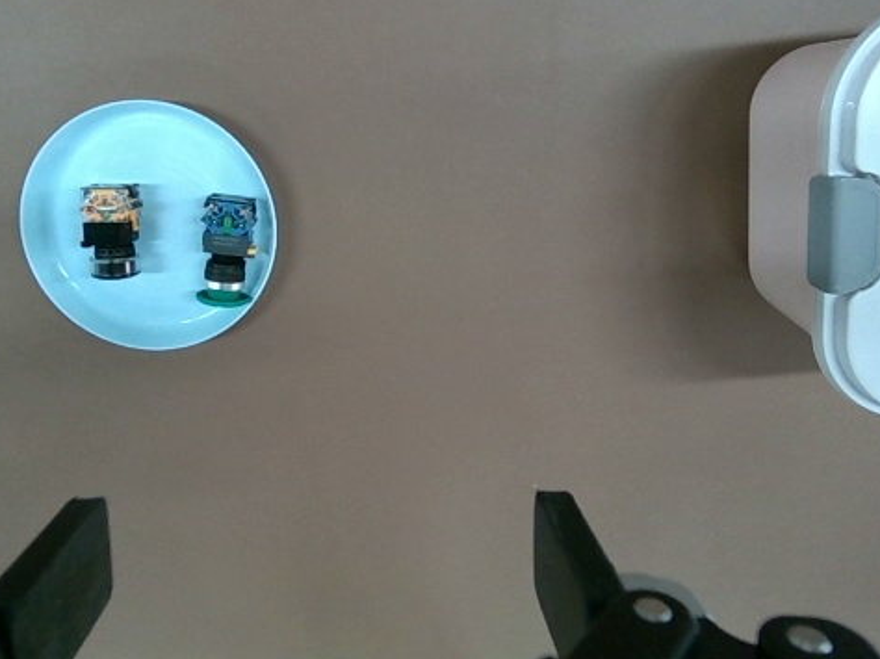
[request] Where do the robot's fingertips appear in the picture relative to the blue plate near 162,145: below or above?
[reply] In the picture, the robot's fingertips are below the blue plate near 162,145.
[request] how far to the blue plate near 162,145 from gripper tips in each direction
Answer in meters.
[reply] Looks like 0.141 m to the left, 0.096 m up and 0.364 m forward.
